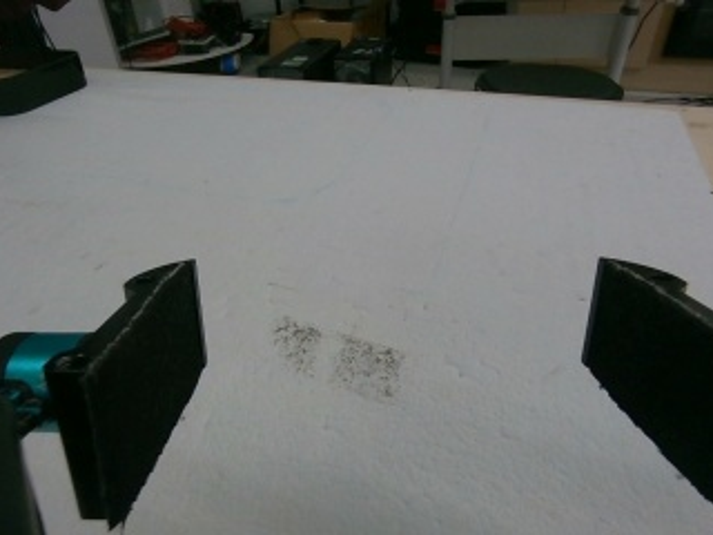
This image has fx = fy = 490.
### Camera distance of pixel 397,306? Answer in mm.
191 millimetres.

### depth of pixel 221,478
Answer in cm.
13.6 centimetres.

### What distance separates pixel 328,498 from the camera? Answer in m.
0.131 metres.

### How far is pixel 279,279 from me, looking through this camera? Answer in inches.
8.2 inches.

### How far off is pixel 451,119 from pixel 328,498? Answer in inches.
11.2 inches.

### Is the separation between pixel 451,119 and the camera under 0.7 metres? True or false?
True.

